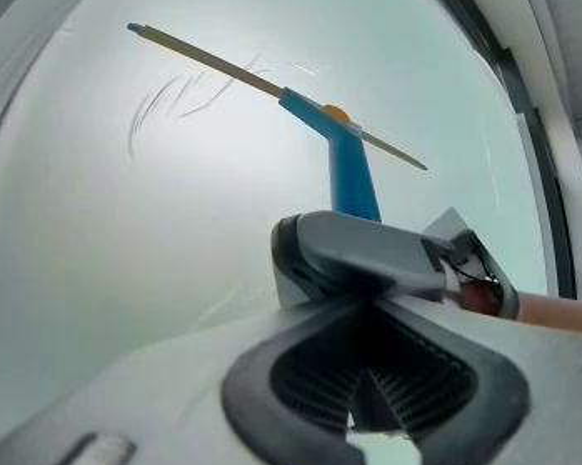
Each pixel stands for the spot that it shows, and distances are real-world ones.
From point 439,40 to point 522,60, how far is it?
146.9 cm

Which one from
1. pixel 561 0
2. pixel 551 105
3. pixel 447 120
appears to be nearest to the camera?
pixel 447 120

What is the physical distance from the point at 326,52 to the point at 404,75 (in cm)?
17.5

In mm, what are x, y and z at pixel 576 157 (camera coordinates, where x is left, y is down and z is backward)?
(-2266, -471, -1132)

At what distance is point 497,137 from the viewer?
0.606 metres

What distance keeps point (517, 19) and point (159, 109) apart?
6.091 ft

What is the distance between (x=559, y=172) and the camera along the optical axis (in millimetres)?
1275

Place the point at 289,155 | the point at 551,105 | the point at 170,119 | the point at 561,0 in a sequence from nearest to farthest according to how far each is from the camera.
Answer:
the point at 170,119, the point at 289,155, the point at 561,0, the point at 551,105

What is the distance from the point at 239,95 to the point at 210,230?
109mm

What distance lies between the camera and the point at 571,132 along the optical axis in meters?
1.138

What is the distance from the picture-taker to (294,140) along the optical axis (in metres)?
0.212

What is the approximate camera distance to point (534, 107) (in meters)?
1.357

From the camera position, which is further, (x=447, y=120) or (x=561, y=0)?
(x=561, y=0)

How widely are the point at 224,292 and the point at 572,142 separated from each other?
260.6cm

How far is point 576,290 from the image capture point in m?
1.180

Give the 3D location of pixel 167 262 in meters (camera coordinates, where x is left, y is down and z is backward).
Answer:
(0.077, 0.020, -0.161)

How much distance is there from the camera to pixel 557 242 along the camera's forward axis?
81.8 centimetres

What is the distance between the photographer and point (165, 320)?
0.158 meters

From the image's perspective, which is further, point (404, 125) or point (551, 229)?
point (551, 229)

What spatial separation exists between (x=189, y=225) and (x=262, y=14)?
0.216 metres

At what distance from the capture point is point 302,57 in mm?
222

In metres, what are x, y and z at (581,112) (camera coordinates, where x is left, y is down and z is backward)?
(-3.254, -1.194, -1.401)

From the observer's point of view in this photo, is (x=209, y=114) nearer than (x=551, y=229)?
Yes
